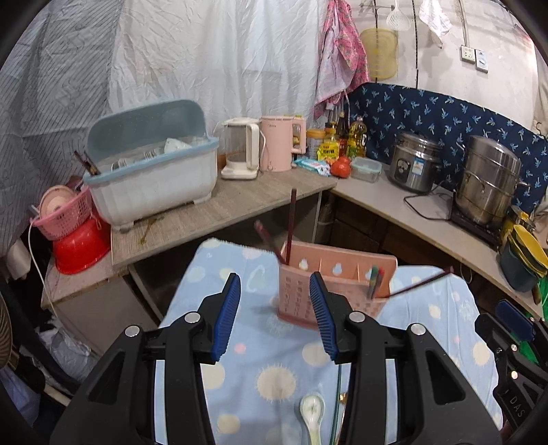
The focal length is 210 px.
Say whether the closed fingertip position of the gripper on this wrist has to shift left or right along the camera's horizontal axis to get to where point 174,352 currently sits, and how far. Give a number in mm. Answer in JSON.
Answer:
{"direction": "left", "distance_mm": 33}

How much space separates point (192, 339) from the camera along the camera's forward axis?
0.07 m

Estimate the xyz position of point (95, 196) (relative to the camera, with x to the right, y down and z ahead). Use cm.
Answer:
(-46.2, -6.7, 39.7)

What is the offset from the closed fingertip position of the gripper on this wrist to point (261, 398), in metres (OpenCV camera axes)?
(-0.019, 0.235, 0.108)

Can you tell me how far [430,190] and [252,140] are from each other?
2.863ft

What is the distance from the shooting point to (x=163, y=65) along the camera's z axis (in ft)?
1.71

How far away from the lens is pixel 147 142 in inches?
23.22

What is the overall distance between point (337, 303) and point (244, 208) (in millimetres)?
540

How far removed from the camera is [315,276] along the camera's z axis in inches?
4.50

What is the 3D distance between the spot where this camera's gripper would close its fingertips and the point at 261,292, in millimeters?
317

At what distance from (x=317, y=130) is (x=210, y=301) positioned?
1.08 metres

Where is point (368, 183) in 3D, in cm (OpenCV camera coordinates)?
(43.6, -18.0, 89.5)

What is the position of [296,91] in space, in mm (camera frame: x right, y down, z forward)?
(116, -699, 972)

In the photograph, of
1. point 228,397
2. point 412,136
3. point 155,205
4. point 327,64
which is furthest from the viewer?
point 327,64

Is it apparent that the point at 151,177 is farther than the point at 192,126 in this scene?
No

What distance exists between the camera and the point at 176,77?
1.889 feet

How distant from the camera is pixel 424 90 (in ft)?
2.49

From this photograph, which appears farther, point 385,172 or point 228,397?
point 385,172

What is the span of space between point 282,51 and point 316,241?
1019mm

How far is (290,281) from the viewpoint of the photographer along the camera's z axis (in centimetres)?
31.0

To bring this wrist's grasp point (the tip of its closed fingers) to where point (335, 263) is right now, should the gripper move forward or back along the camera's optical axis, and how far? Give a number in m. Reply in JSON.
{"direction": "forward", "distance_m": 0.209}

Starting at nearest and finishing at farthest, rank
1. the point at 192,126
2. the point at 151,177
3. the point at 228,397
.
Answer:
the point at 228,397 < the point at 151,177 < the point at 192,126

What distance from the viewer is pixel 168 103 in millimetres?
515

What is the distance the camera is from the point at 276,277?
0.46 metres

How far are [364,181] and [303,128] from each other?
373mm

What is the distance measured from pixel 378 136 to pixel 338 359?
1.40 meters
